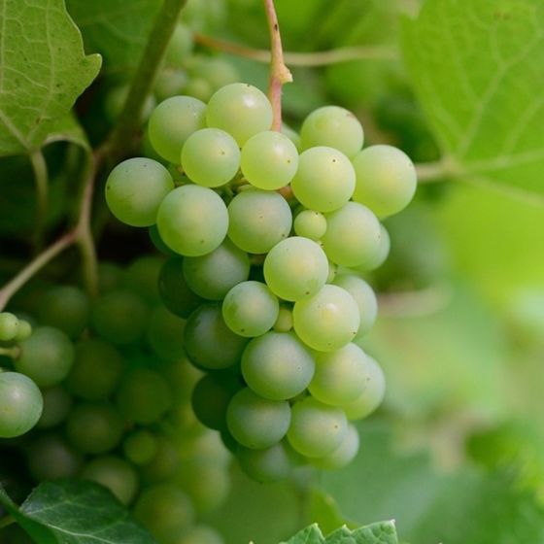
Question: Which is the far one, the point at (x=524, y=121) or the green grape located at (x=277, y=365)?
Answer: the point at (x=524, y=121)

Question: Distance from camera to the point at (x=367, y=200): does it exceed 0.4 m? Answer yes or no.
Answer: no

